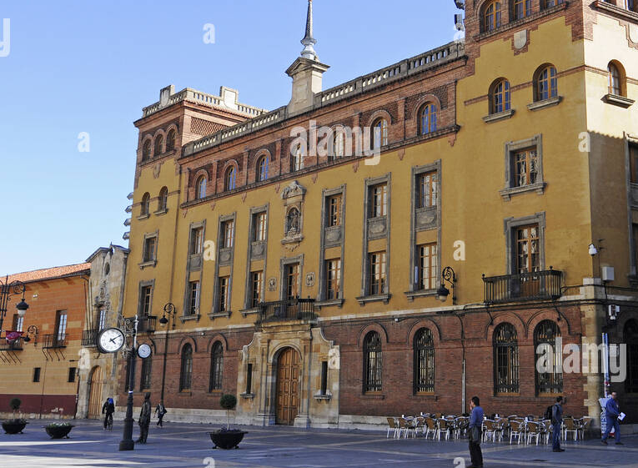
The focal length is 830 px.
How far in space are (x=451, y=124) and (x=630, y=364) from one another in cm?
1125

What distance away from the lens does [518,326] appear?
28594mm

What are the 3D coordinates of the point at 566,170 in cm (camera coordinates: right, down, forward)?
(848, -217, 2810)

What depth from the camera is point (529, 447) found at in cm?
2429

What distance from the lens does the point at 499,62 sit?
102 feet

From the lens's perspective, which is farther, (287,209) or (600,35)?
(287,209)

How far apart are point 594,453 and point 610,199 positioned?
971 cm

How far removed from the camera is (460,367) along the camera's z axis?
30.3 meters

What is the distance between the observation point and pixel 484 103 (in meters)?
31.4

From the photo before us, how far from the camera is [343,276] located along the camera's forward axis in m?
36.3

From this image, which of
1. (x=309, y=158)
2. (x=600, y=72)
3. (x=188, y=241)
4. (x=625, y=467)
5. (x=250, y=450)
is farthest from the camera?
(x=188, y=241)

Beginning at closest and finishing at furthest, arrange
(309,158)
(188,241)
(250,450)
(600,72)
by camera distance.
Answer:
(250,450), (600,72), (309,158), (188,241)

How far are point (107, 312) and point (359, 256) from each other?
21788 millimetres

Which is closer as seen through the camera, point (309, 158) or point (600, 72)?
point (600, 72)

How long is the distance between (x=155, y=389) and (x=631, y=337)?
2751cm

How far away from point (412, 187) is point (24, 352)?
33.8m

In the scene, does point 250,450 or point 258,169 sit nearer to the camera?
point 250,450

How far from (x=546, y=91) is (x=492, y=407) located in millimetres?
11367

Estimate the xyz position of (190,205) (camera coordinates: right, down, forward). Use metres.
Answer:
(-7.31, -1.63, 47.24)

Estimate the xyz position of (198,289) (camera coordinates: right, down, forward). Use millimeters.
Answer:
(-6579, 3017, 45480)

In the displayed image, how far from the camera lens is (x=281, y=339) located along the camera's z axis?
38544 mm

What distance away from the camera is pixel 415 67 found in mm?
34801

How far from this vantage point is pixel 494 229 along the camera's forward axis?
30257 mm
